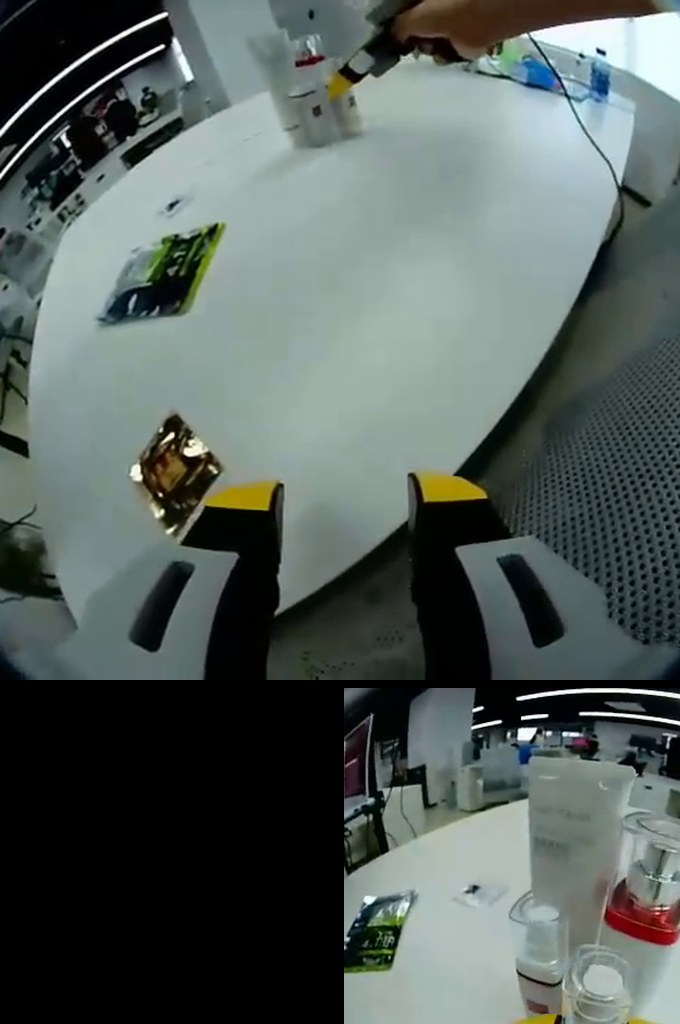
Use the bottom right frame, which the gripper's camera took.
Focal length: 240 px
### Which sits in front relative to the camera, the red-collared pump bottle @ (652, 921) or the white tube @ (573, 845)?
It looks like the red-collared pump bottle is nearer.

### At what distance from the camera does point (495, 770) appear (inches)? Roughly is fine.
It's 102 inches away.

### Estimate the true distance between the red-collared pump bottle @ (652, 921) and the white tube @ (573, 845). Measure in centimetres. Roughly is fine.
Best guess: 5 centimetres.

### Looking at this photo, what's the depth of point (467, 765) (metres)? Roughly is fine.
Roughly 3.36 metres from the viewpoint.

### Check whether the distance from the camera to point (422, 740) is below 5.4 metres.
Yes.

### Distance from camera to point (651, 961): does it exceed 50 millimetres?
Yes.

